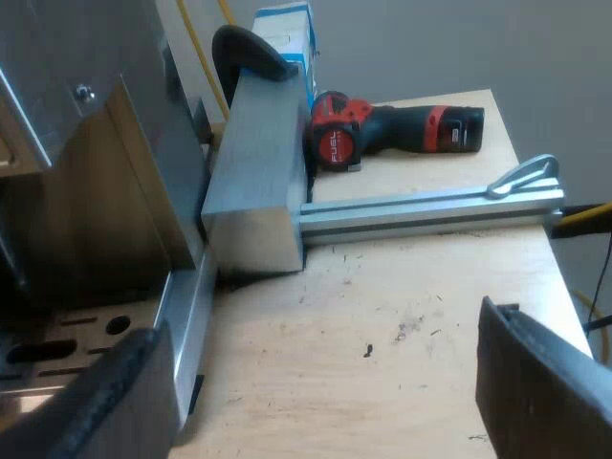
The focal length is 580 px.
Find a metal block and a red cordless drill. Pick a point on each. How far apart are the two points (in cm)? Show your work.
Metal block: pixel (253, 181), depth ≈ 53.1 cm
Red cordless drill: pixel (392, 134), depth ≈ 65.9 cm
Offset across the image ≈ 15.7 cm
Depth offset = 65.9 − 53.1 = 12.8 cm
Distance = √(offset across the image² + depth offset²) = √(15.7² + 12.8²) = 20.3 cm
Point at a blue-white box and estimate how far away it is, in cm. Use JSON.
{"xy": [287, 29], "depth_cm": 77.7}
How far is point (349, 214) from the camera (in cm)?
55.1
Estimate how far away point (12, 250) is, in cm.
48.6
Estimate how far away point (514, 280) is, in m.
0.495
